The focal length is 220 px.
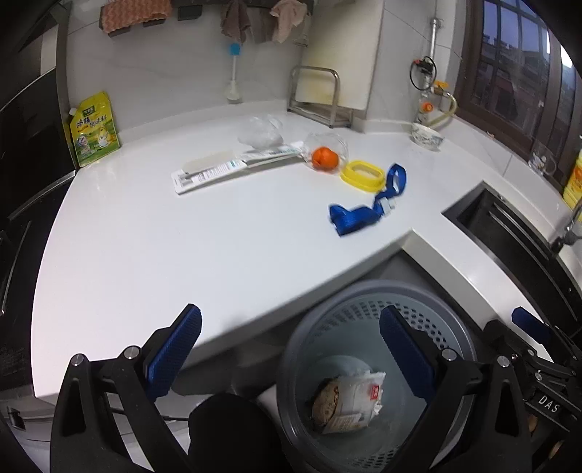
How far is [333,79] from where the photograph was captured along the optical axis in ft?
1.503

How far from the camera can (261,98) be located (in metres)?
0.590

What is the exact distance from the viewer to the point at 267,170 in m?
0.329

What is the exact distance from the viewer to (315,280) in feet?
0.635

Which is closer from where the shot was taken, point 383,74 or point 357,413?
point 357,413

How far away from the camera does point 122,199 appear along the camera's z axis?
0.258 meters

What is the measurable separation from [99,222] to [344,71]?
611mm

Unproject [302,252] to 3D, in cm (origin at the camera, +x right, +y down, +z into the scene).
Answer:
(1.1, 0.8, 21.7)

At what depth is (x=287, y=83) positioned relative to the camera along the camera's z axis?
589 millimetres

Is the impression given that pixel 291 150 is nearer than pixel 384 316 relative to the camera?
No

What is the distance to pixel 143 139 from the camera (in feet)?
1.477

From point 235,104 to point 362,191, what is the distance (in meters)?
0.497

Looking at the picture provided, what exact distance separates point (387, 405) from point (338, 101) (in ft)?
2.346

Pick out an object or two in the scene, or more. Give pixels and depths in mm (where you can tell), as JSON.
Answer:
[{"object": "long flat white package", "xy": [233, 169], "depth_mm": 292}, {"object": "grey perforated plastic waste basket", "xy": [367, 313], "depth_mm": 314}, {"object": "yellow-green stand-up pouch", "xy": [95, 129]}]

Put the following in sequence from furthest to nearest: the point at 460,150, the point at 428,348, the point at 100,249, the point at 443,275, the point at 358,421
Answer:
the point at 460,150, the point at 358,421, the point at 443,275, the point at 100,249, the point at 428,348

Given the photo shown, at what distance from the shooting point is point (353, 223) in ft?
0.743

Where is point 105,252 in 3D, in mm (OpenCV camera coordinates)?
(-211, 10, 188)

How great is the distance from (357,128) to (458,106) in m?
0.517
